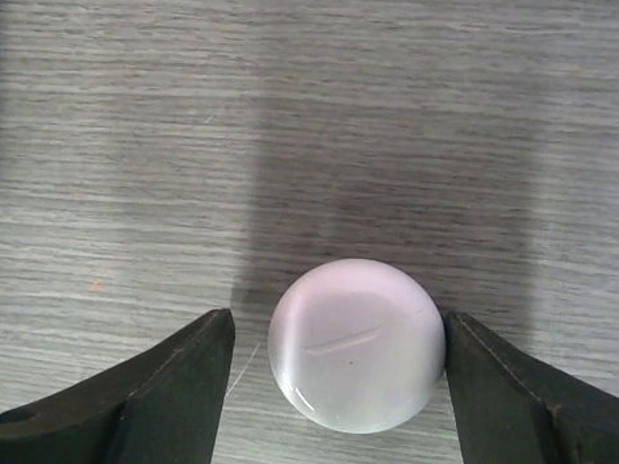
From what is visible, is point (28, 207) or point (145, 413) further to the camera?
point (28, 207)

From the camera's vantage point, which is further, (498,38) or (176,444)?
(498,38)

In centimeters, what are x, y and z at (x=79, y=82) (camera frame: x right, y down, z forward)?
(-6.6, -4.3, 15.5)

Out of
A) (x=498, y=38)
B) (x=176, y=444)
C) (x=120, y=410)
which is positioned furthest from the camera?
(x=498, y=38)

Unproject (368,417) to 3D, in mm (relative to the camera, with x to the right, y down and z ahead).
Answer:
(16, 49, 133)

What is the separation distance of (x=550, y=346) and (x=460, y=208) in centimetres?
4.8

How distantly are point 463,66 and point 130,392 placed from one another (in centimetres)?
11.0

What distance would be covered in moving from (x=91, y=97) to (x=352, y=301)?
9.6 centimetres

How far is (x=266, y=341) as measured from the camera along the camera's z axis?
0.159m

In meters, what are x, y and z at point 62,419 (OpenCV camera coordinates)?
(-0.035, 0.027, 0.074)

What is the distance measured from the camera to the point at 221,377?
0.140 metres

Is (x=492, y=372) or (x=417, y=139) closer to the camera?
(x=492, y=372)

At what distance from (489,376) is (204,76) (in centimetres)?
10.8

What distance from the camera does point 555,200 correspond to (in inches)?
5.34

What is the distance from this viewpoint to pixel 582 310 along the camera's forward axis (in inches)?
5.47

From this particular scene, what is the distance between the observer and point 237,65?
14.6 cm

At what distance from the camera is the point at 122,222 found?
161 mm

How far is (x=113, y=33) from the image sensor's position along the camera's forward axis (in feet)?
0.495

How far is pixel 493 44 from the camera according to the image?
0.433ft

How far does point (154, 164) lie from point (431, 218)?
0.082 m

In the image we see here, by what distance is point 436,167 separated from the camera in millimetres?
140

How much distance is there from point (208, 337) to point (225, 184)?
4.7 centimetres

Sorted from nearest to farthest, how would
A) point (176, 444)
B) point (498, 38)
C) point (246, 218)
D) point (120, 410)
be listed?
point (120, 410)
point (176, 444)
point (498, 38)
point (246, 218)
